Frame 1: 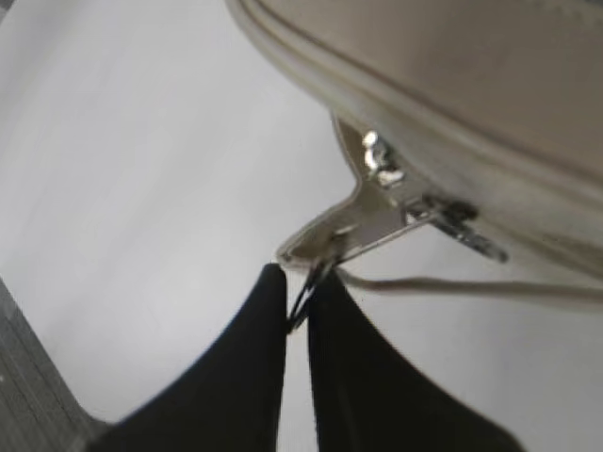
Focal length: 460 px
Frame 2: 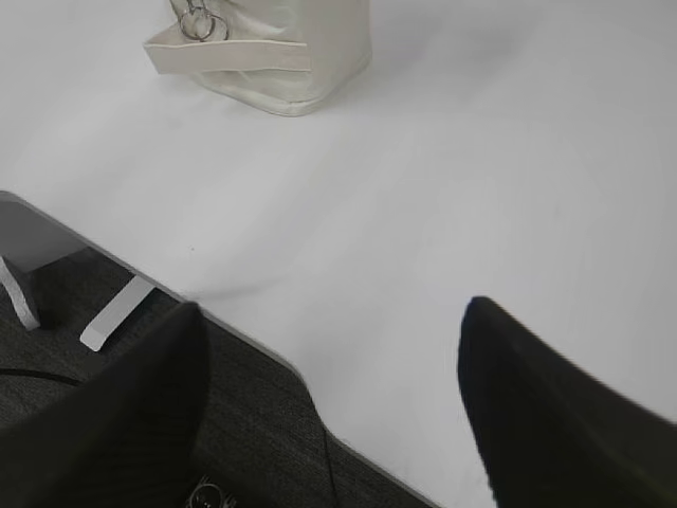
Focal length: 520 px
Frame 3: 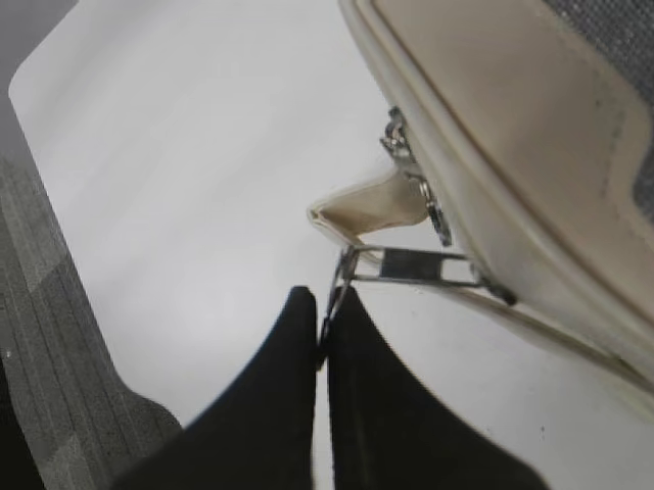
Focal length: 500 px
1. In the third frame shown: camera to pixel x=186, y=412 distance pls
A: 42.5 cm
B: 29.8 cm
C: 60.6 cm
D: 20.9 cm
B
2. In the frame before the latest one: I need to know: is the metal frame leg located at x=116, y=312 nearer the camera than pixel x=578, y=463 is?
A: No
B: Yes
A
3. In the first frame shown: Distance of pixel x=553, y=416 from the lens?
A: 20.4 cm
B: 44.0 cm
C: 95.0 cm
A
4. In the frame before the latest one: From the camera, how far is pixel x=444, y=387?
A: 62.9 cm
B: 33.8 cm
B
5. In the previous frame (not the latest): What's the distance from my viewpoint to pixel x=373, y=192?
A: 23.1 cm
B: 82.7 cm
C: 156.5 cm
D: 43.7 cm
D
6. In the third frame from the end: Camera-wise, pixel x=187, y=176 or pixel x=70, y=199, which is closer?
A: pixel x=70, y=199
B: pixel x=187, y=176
B
